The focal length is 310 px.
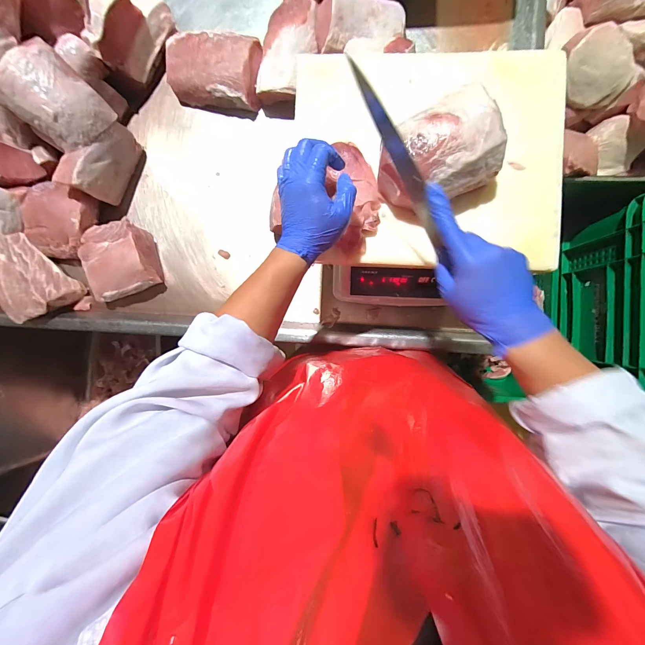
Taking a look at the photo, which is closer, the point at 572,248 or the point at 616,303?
the point at 616,303

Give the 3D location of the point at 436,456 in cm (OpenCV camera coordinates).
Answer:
(8.7, 10.2, 23.5)

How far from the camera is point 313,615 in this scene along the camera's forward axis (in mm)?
151

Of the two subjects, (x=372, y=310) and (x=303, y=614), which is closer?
(x=303, y=614)

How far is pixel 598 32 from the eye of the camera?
0.610 m

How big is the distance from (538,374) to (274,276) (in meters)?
0.294

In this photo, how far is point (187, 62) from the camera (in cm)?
59.5

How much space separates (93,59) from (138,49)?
88mm

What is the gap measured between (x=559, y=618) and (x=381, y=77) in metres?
0.574

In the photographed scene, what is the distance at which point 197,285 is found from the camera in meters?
0.654

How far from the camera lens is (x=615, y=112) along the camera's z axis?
67.2cm

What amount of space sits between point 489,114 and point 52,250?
80.7 cm

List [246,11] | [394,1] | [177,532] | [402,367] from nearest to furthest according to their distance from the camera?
[177,532] < [402,367] < [394,1] < [246,11]

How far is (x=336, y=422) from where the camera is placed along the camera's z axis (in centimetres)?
27.2

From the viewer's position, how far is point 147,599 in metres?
0.140

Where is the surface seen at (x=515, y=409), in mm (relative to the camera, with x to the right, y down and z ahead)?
(218, 98, 347)

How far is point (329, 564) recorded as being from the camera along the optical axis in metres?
0.171

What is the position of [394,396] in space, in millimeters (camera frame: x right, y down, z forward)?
(72, 74, 307)

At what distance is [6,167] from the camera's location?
0.594 metres

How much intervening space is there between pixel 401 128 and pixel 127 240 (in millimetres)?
525

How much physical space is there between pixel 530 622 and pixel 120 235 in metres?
0.743

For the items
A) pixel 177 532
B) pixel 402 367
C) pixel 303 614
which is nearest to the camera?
pixel 303 614

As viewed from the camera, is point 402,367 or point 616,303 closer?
point 402,367
